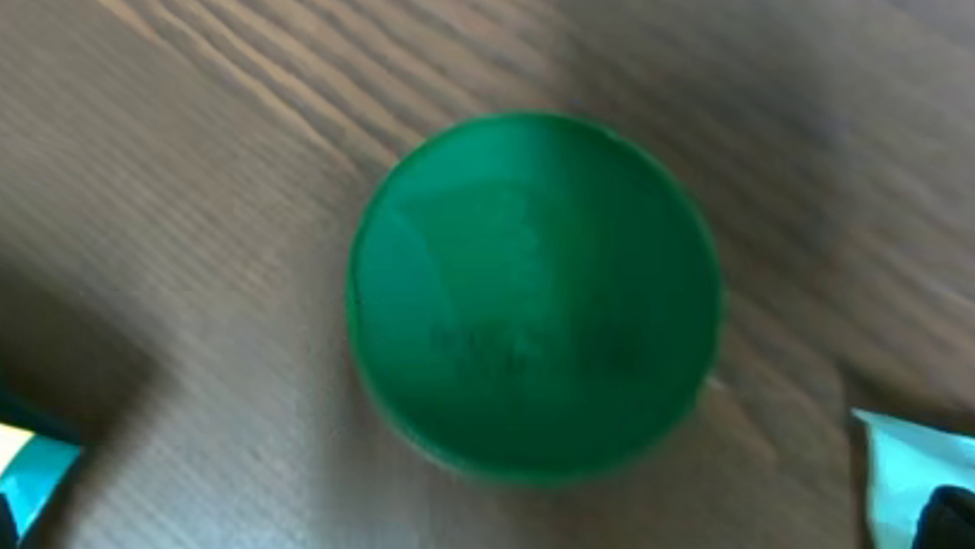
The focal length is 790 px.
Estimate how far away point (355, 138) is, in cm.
23.1
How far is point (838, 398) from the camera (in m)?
0.211
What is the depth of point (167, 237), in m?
0.224
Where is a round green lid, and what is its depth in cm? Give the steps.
Pixel: (535, 270)
Endpoints: (347, 298), (721, 298)
Size in the image = 721 - 347 = 374 px
True size ≈ 6.4 cm
Depth = focal length · true size / size in the image = 790 · 6.4 / 374 = 13.5 cm
